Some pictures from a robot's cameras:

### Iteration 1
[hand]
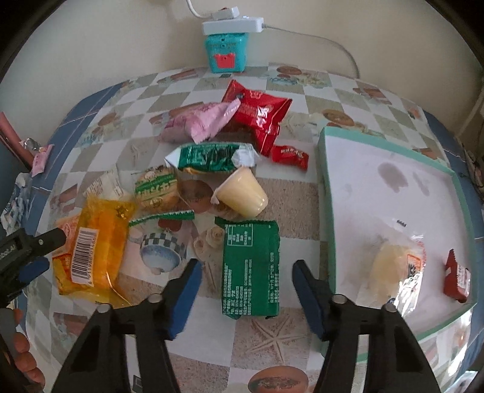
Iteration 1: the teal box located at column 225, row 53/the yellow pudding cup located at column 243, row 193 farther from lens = teal box

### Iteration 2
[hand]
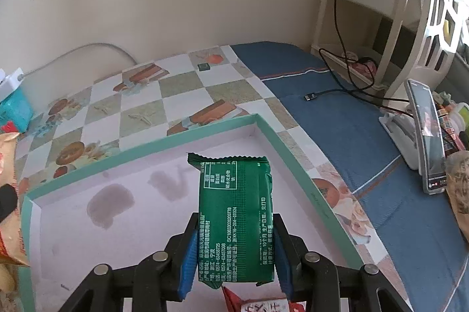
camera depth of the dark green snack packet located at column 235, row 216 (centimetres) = 10.5
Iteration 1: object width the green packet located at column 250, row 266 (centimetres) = 4.2
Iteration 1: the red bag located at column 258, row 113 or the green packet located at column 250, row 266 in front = green packet
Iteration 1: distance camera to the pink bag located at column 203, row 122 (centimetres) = 15.4
